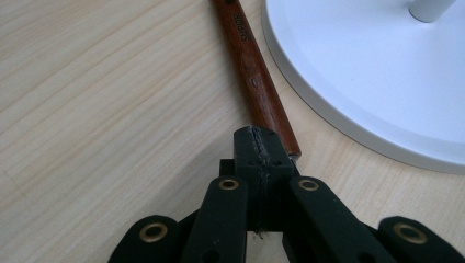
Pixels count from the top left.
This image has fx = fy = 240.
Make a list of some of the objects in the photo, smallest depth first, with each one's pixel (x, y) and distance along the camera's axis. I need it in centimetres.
- brown wooden handle: [264, 105]; 11.8 cm
- white round base: [393, 81]; 13.3 cm

